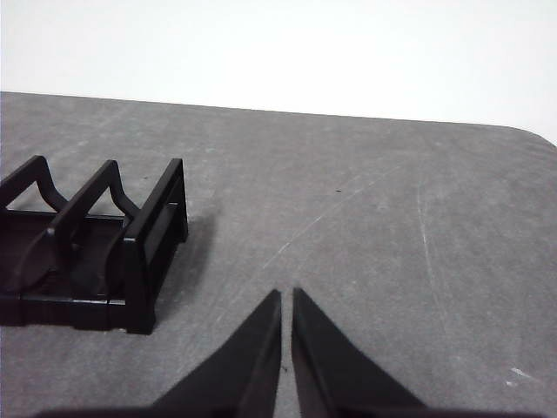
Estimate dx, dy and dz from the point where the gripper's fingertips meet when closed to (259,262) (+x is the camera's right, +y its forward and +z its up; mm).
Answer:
(-23, 217, -18)

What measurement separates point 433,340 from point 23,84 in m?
0.783

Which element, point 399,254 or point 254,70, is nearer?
point 399,254

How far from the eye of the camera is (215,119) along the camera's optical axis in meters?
0.652

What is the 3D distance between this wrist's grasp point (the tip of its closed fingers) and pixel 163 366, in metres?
0.162

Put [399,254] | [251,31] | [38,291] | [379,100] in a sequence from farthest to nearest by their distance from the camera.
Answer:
[379,100], [251,31], [399,254], [38,291]

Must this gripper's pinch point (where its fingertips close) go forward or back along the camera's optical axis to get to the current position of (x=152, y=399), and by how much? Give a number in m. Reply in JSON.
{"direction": "forward", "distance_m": 0.105}

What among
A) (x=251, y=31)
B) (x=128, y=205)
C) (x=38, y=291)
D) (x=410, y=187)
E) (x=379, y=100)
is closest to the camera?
(x=38, y=291)

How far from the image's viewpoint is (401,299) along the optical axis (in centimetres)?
31.4

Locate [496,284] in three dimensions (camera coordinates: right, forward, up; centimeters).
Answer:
(18.0, 33.7, -6.5)

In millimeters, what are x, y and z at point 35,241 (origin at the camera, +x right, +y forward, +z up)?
(-191, 302, -26)

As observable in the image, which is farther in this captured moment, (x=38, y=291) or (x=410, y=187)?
(x=410, y=187)

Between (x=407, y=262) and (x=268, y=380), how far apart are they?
0.287 metres

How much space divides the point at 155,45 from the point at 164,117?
0.131 m

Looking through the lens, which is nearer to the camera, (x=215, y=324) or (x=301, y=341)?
(x=301, y=341)

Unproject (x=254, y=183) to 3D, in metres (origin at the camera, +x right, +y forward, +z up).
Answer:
(-0.037, 0.468, 0.029)

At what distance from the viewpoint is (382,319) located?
11.56 inches

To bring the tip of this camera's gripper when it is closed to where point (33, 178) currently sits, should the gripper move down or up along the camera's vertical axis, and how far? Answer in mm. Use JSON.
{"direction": "up", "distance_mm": 52}

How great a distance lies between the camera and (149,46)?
26.45 inches

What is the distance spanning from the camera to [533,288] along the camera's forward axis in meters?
0.336

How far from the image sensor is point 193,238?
0.366 metres

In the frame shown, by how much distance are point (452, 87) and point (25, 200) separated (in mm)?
668

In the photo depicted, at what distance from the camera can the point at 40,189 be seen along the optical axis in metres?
0.324

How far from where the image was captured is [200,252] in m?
0.349

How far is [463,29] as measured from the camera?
652 mm

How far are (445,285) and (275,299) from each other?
0.264 m

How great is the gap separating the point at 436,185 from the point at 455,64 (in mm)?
304
